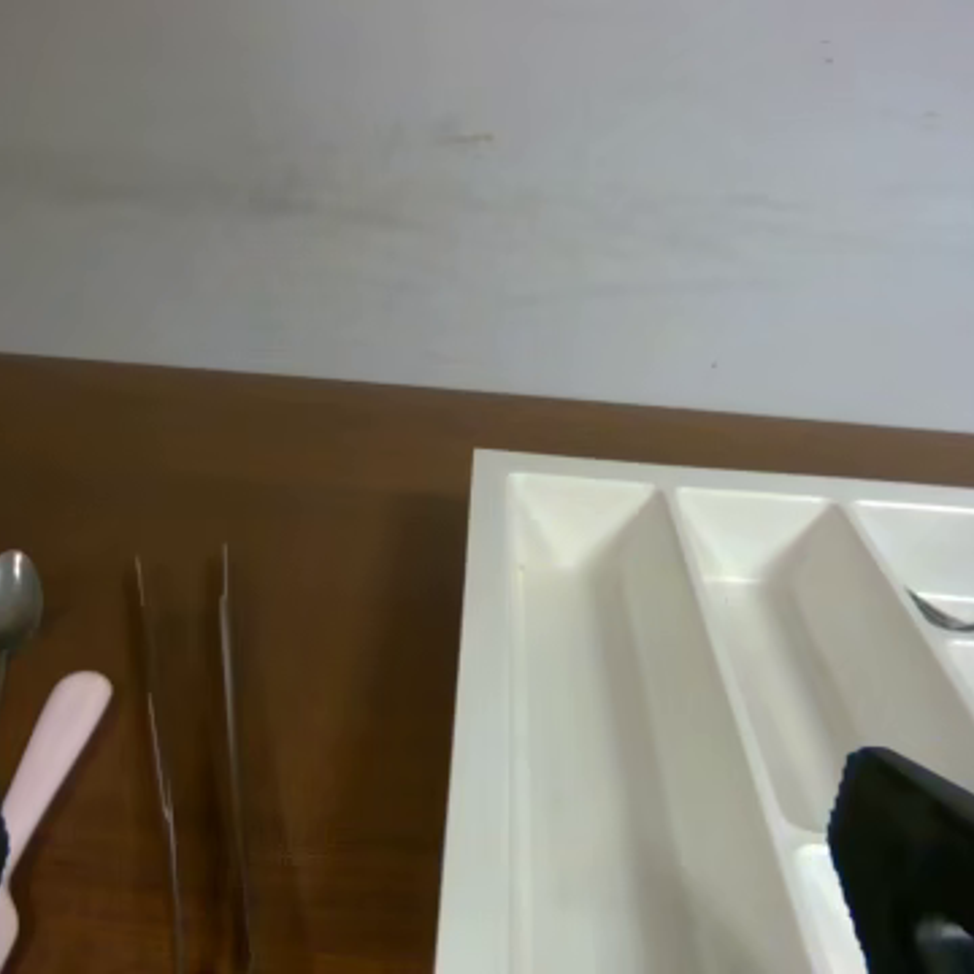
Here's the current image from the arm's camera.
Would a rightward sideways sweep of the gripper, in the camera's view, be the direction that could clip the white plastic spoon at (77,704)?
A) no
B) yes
A
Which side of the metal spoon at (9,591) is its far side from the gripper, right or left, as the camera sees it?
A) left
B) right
A
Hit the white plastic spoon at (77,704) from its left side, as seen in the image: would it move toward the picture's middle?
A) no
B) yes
B
